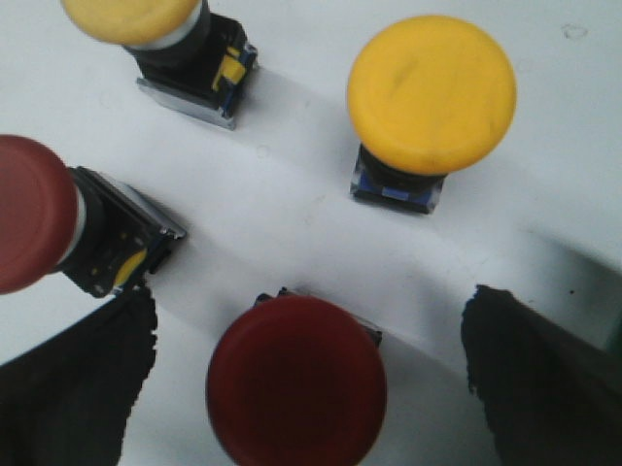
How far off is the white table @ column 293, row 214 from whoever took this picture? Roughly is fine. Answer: 7 inches
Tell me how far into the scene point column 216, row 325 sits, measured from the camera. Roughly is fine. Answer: 7 inches
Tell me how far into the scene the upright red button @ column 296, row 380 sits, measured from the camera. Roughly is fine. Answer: 4 inches
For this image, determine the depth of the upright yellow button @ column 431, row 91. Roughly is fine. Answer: 4 inches
